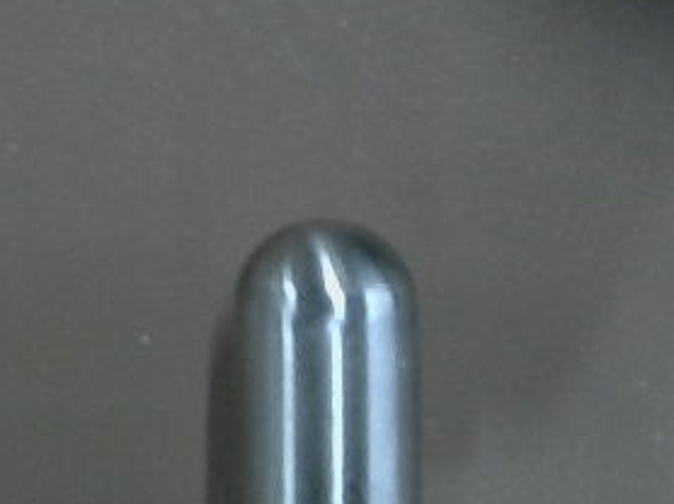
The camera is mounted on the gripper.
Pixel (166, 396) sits 6.9 inches from the camera.
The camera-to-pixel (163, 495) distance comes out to 7.0 inches.
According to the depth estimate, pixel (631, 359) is 7.1 inches from the camera.
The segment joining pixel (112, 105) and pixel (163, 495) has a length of 2.4 inches.
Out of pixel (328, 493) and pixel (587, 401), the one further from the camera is pixel (587, 401).
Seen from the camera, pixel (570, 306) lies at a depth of 7.0 inches.
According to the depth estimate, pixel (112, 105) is 6.6 inches from the camera.
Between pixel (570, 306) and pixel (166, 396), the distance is 2.5 inches.
